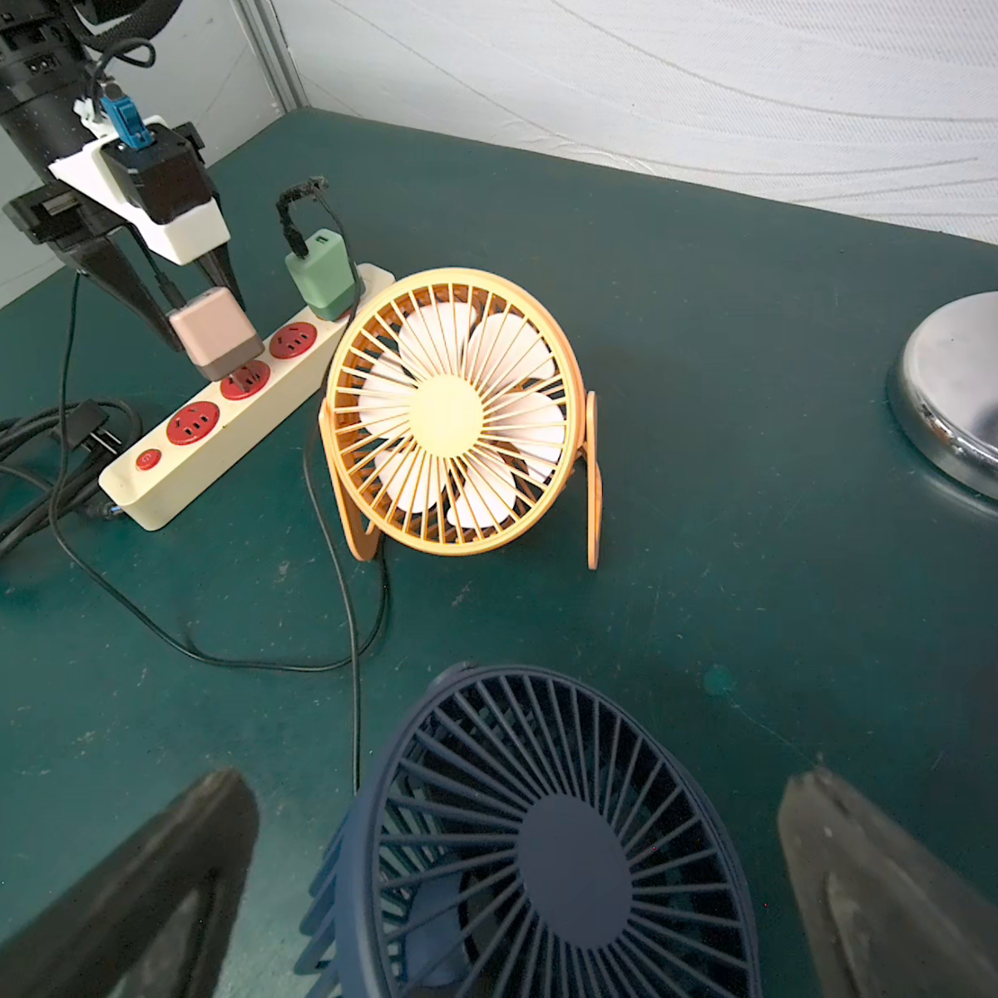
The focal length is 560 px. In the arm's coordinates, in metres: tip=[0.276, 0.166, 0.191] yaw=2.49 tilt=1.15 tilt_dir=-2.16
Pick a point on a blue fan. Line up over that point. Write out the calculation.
Blue fan: at (530, 864)
Spot straight below the gripper: (541, 874)
Offset right in the image ~ -0.003 m
Offset up in the image ~ 0.003 m
Image right, in the arm's axes = (cos(yaw), sin(yaw)) = (cos(2.49), sin(2.49)) = (-0.795, 0.606)
Image up, in the arm's axes = (-sin(yaw), cos(yaw)) = (-0.606, -0.795)
Move = offset right * image right + offset up * image up = -0.003 * (-0.795, 0.606) + 0.003 * (-0.606, -0.795) = (0.001, -0.004) m
Goal = tip + move = (0.276, 0.166) + (0.001, -0.004) = (0.277, 0.162) m
Length of the move = sqrt(0.001**2 + (-0.004)**2) = 0.004 m
Lined up to begin with (within 0.02 m)? 0.004 < 0.02, so yes
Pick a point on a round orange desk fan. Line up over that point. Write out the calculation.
Round orange desk fan: at (458, 410)
Spot straight below the gripper: (541, 874)
Offset right in the image ~ -0.037 m
Offset up in the image ~ 0.190 m
Image right, in the arm's axes = (cos(yaw), sin(yaw)) = (cos(2.49), sin(2.49)) = (-0.795, 0.606)
Image up, in the arm's axes = (-sin(yaw), cos(yaw)) = (-0.606, -0.795)
Move = offset right * image right + offset up * image up = -0.037 * (-0.795, 0.606) + 0.190 * (-0.606, -0.795) = (-0.086, -0.173) m
Goal = tip + move = (0.276, 0.166) + (-0.086, -0.173) = (0.190, -0.007) m
Length of the move = sqrt((-0.086)**2 + (-0.173)**2) = 0.193 m
Lined up to begin with (within 0.02 m)? 0.193 >= 0.02, so no
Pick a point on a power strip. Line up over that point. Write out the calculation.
Power strip: at (192, 448)
Spot straight below the gripper: (541, 874)
Offset right in the image ~ -0.236 m
Offset up in the image ~ 0.239 m
Image right, in the arm's axes = (cos(yaw), sin(yaw)) = (cos(2.49), sin(2.49)) = (-0.795, 0.606)
Image up, in the arm's axes = (-sin(yaw), cos(yaw)) = (-0.606, -0.795)
Move = offset right * image right + offset up * image up = -0.236 * (-0.795, 0.606) + 0.239 * (-0.606, -0.795) = (0.043, -0.333) m
Goal = tip + move = (0.276, 0.166) + (0.043, -0.333) = (0.319, -0.167) m
Length of the move = sqrt(0.043**2 + (-0.333)**2) = 0.336 m
Lined up to begin with (within 0.02 m)? 0.336 >= 0.02, so no
